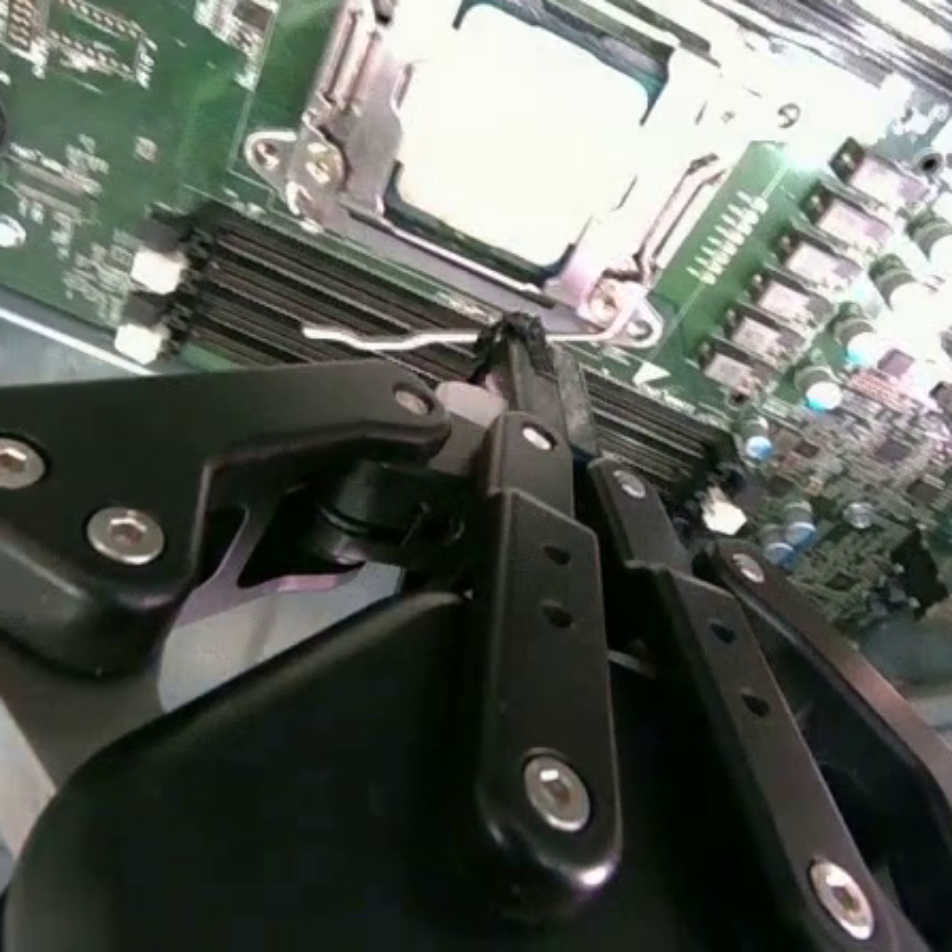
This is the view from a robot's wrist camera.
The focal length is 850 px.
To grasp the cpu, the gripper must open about 4.9 centimetres.
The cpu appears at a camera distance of 17.0 centimetres.
